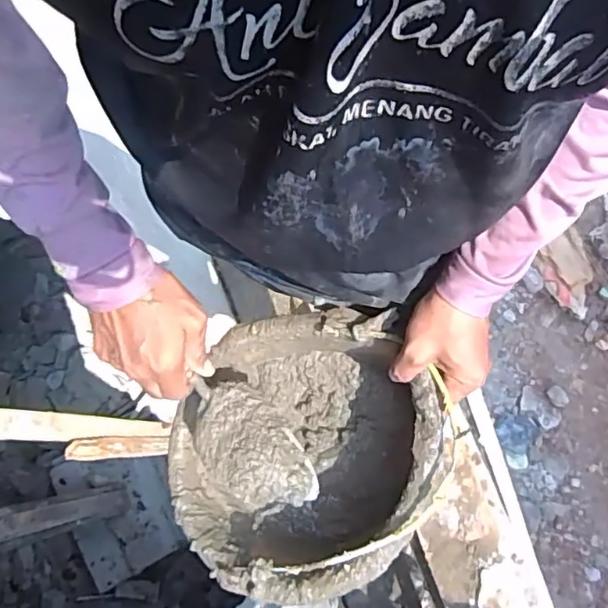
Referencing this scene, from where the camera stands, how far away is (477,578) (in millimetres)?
1254

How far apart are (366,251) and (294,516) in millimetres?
380

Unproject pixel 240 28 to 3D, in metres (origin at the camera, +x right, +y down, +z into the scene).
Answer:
(-0.024, -0.106, 0.233)

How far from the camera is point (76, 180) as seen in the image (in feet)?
1.464

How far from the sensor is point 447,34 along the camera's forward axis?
226mm

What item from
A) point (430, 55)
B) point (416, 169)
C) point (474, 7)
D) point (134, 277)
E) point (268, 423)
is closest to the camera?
point (474, 7)

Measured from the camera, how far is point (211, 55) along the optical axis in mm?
249

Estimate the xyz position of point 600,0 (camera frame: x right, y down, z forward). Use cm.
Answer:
(10.5, -10.7, 20.1)

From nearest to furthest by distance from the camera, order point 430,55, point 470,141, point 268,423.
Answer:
1. point 430,55
2. point 470,141
3. point 268,423

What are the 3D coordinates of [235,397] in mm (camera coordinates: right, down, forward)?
(-64, 90, 566)

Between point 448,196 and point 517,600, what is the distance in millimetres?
1211

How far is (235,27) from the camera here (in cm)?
23.2

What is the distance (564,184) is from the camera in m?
0.410

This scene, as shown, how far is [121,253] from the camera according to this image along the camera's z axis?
473mm

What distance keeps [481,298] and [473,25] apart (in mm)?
273

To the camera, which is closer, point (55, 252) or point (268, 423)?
point (55, 252)

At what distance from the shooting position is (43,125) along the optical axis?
16.85 inches

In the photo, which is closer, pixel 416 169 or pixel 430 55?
pixel 430 55

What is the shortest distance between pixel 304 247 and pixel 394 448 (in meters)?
0.313

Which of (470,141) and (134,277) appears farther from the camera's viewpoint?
(134,277)

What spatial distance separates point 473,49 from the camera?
0.749 ft

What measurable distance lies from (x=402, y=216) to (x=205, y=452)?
0.308 meters

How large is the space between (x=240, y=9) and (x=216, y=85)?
5.2cm
